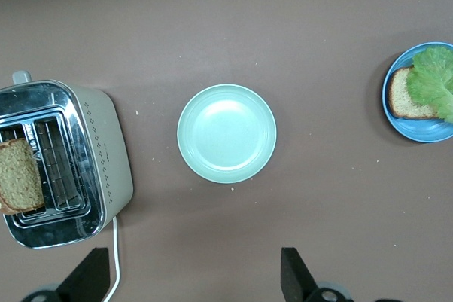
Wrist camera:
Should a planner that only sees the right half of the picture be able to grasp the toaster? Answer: no
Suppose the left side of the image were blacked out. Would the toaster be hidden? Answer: yes
